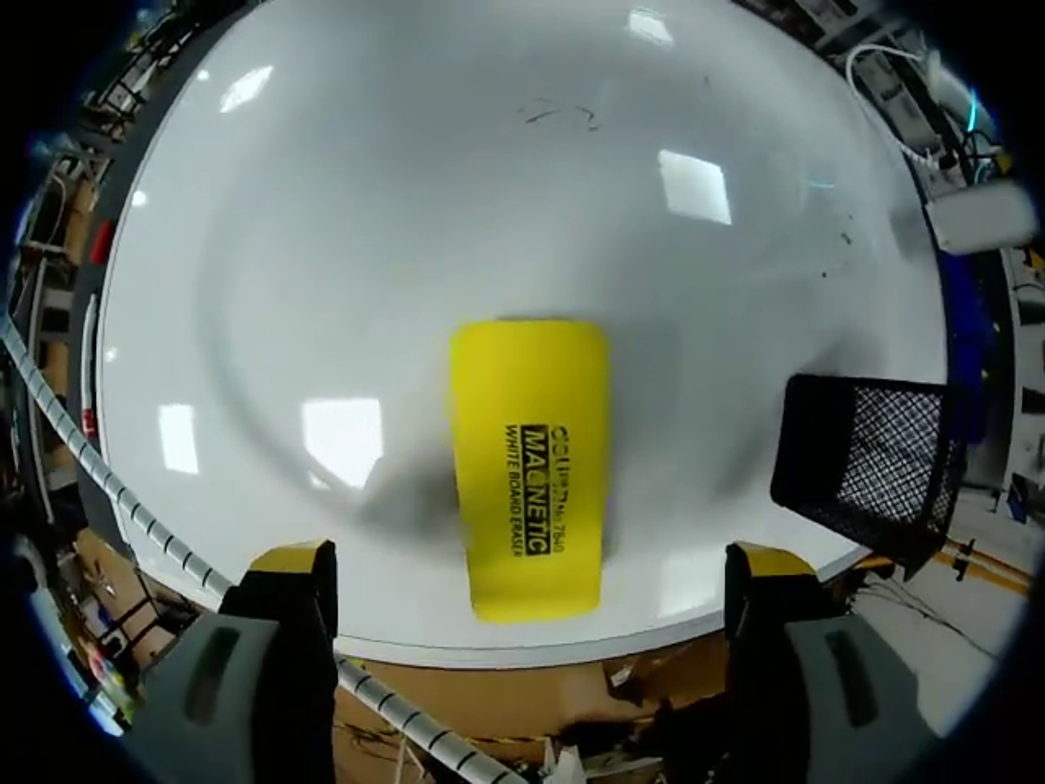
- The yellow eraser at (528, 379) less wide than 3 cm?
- No.
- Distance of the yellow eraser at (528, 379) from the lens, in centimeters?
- The yellow eraser at (528, 379) sits about 10.6 cm away.
